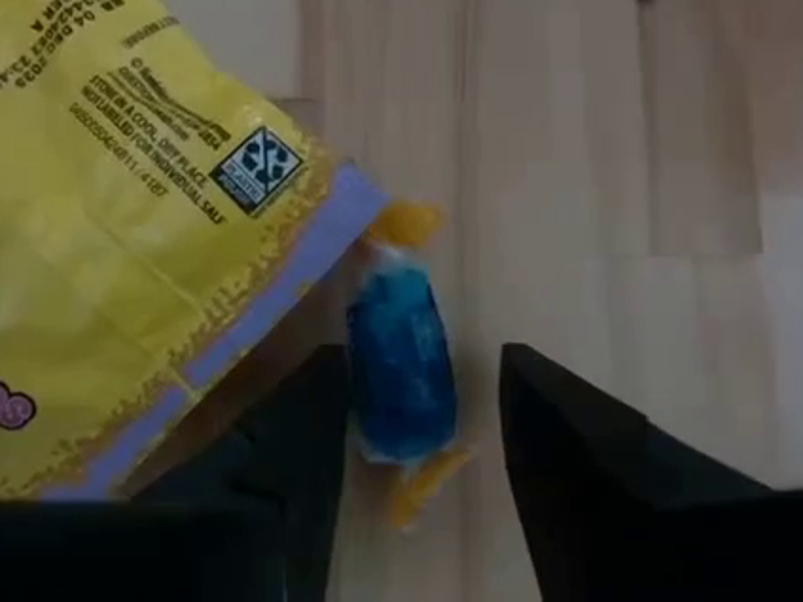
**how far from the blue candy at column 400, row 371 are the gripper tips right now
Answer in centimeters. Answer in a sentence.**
It measures 0.6 cm.

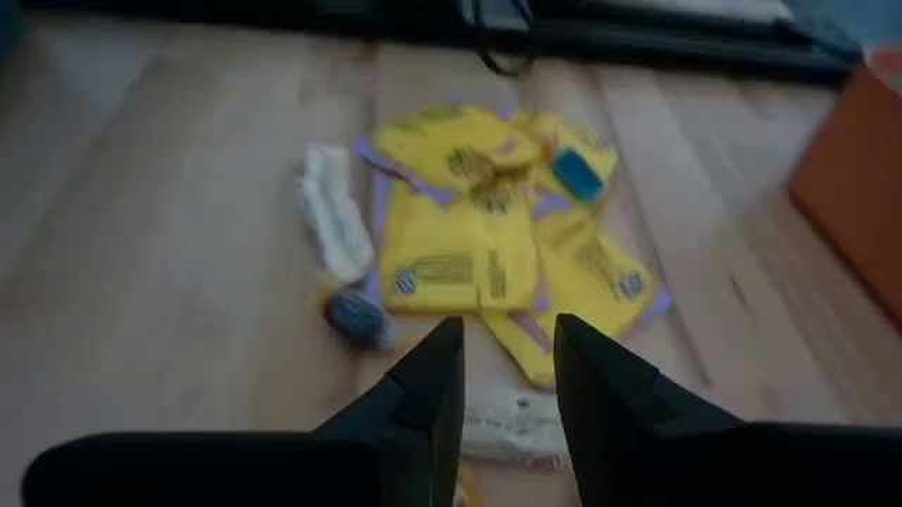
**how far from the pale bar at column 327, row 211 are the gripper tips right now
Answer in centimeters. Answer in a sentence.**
It measures 12.1 cm.

